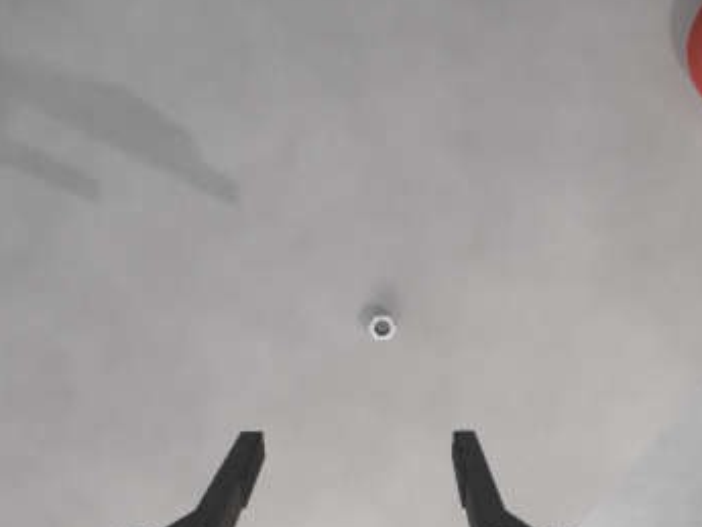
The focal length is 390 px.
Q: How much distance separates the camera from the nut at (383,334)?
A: The nut at (383,334) is at a depth of 10.0 inches.
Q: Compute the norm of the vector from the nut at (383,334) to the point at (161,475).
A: Going straight from the nut at (383,334) to the point at (161,475) covers 7.4 inches.
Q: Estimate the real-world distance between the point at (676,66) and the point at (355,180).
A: In the real scene, the point at (676,66) and the point at (355,180) are separated by 8.3 inches, point to point.
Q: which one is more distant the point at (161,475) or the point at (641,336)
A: Comparing how far the point at (161,475) and the point at (641,336) are from the camera, the farther is the point at (161,475).
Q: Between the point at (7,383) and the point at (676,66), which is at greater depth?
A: Comparing the point at (676,66) and the point at (7,383), the more distant object is the point at (7,383).
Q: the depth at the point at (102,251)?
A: The range from the camera to the point at (102,251) is 10.8 inches.
